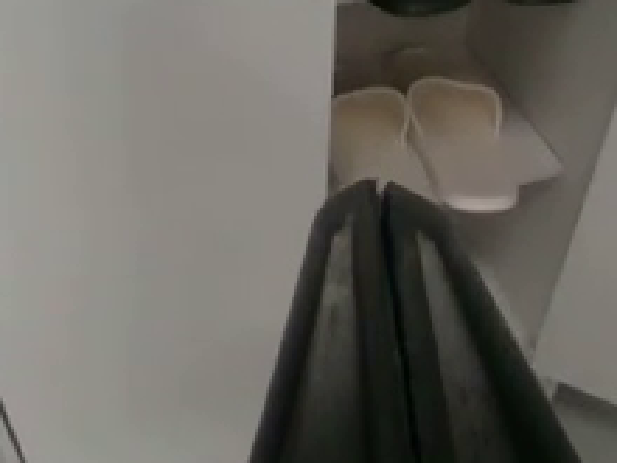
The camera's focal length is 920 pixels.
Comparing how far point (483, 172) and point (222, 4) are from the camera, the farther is point (483, 172).
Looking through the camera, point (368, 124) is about 743mm away.
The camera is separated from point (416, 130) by 749mm.
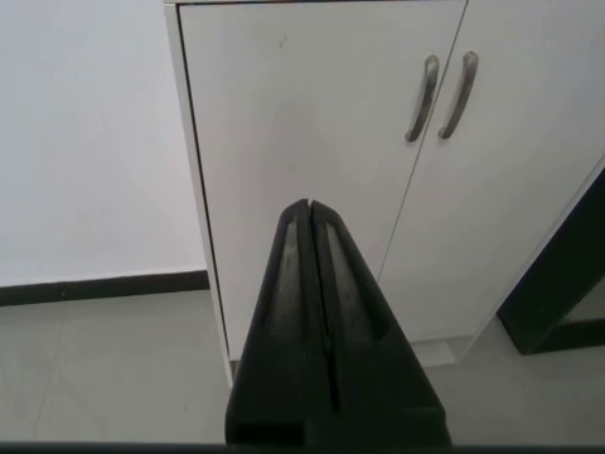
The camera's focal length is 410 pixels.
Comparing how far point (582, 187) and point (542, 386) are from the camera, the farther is point (542, 386).
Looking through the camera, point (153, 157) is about 697mm away.
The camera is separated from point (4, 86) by 578mm.
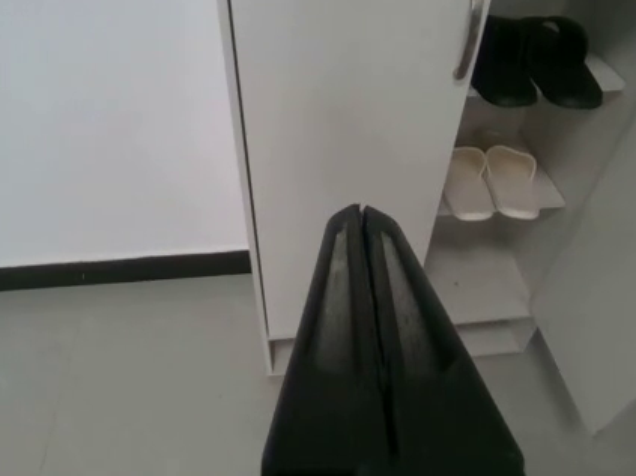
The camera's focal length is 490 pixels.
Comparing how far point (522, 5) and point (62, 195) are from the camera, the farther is point (62, 195).
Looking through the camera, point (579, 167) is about 701mm away.
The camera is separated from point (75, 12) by 661mm.
